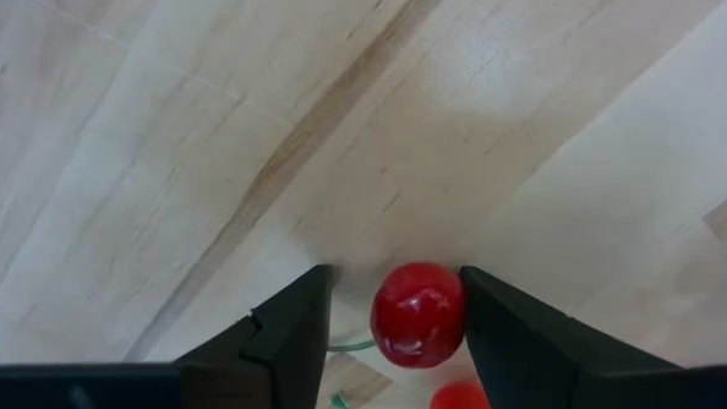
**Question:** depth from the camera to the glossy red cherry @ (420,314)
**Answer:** 90 millimeters

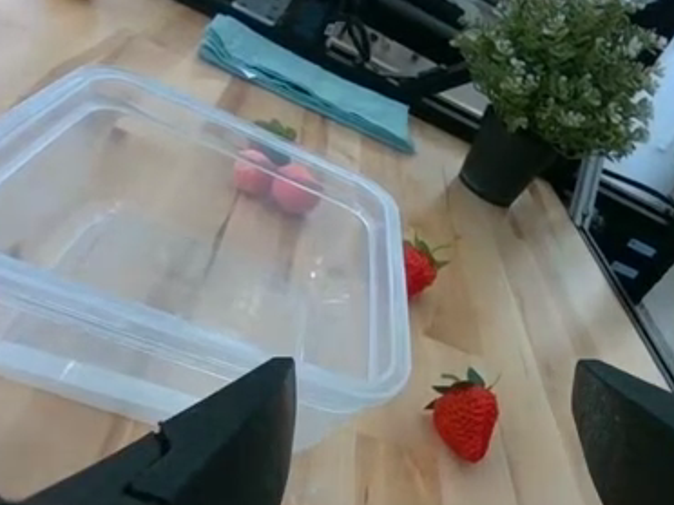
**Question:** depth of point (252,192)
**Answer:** 349 millimeters

